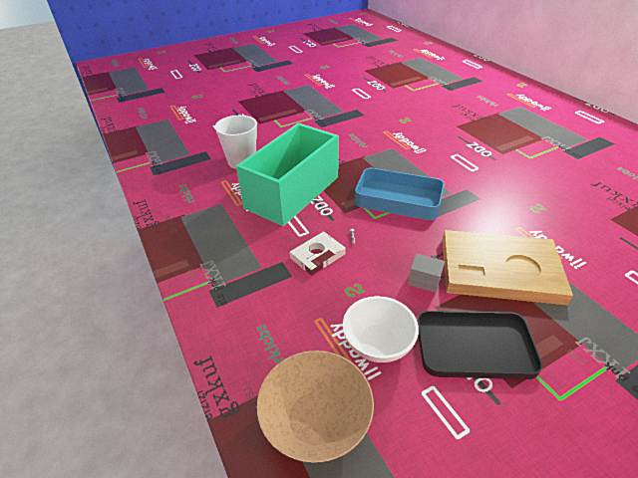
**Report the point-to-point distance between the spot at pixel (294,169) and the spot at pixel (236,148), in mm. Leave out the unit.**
169

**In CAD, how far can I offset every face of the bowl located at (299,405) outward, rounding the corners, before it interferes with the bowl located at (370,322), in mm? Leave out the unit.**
19

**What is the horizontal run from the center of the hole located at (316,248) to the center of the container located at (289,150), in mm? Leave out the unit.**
160

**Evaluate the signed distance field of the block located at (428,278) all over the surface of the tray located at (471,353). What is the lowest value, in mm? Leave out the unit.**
39

